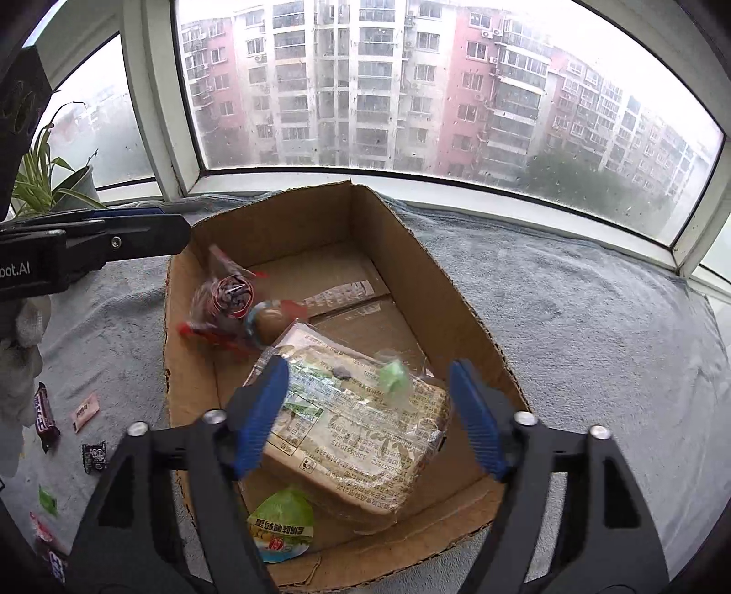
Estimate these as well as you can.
distance from the grey towel near (x=571, y=320) to the surface at (x=294, y=427) is roughly 25.4 cm
distance from the open brown cardboard box near (x=425, y=270) to the blue-edged wrapper near (x=267, y=320) is roughly 11.0 cm
distance from the surface at (x=336, y=212) to the surface at (x=489, y=157) is roughly 19.6 cm
distance from the surface at (x=417, y=270) to the surface at (x=458, y=450) is roughly 12.4 cm
distance from the surface at (x=303, y=424) to the surface at (x=480, y=383) is roughly 8.7 cm
